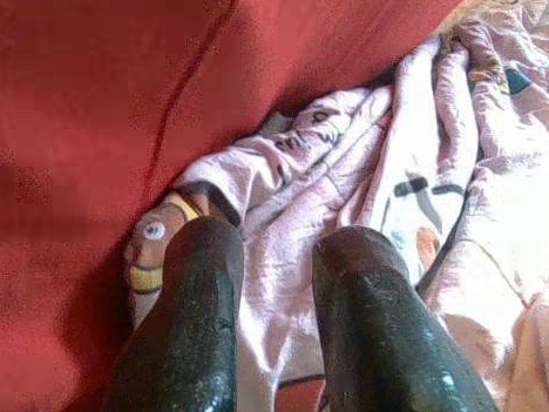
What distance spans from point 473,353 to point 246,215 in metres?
0.170

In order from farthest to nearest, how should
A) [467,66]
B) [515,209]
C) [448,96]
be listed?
[467,66]
[448,96]
[515,209]

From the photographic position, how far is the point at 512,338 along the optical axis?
1.017 feet

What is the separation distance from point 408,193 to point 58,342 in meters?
0.265

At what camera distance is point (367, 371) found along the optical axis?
0.064 m

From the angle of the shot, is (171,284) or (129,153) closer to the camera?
(171,284)

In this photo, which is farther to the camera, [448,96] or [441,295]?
[448,96]

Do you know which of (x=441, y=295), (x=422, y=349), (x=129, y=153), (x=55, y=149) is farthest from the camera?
(x=441, y=295)

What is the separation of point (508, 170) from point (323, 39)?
228 millimetres

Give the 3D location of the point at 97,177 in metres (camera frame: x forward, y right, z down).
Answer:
(0.184, -0.071, -0.011)

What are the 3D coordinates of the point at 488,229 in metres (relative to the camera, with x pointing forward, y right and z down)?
(0.379, 0.167, 0.019)

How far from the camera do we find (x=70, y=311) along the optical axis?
0.232 metres

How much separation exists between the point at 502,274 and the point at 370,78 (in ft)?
0.838

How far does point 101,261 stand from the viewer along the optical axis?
242 mm

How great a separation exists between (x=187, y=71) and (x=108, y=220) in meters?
0.085

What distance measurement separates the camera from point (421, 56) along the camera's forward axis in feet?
1.868

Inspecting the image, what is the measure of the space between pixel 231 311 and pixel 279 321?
228 mm

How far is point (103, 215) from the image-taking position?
214 millimetres

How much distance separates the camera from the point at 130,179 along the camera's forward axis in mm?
218

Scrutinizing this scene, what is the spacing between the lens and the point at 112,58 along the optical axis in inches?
5.50

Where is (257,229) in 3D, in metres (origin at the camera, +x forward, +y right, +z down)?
(0.325, -0.013, 0.017)

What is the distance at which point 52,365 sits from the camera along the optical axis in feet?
0.753
